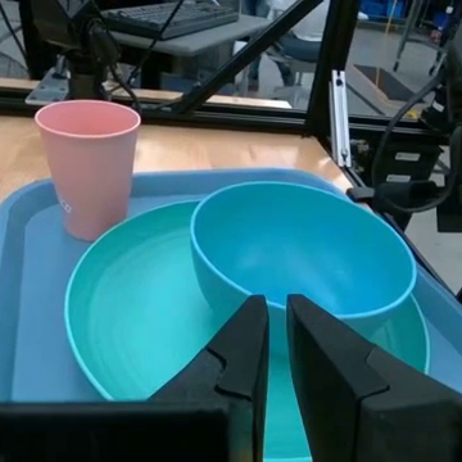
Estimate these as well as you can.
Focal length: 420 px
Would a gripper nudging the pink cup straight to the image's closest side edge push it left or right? Left.
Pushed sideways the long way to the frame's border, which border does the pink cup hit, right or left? Right.
